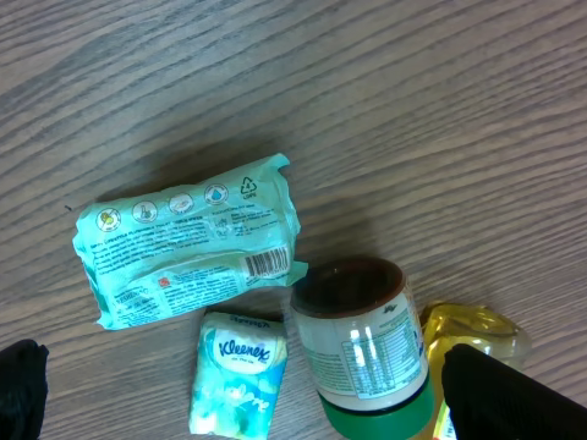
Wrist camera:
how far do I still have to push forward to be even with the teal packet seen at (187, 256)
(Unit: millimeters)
The teal packet seen at (187, 256) is 118 mm ahead.
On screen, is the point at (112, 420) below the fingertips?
Yes.
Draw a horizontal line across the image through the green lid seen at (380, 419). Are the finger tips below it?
No.
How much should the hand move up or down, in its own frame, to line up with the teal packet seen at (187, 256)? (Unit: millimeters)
The up/down move of the end effector in its own frame that lines it up with the teal packet seen at (187, 256) is 38 mm down.
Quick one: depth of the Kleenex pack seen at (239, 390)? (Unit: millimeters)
The camera is 237 mm from the Kleenex pack seen at (239, 390).
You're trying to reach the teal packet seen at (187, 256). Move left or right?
Looks like left.
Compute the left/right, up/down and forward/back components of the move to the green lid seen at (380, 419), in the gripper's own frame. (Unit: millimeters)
The TCP reaches the green lid seen at (380, 419) after a tool-frame translation of 66 mm right, 111 mm down and 73 mm forward.
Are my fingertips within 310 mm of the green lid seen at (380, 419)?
Yes
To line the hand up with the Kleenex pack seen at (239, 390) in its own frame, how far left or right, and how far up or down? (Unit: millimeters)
The sideways and vertical offset from the gripper's axis to the Kleenex pack seen at (239, 390) is 10 mm left and 122 mm down.
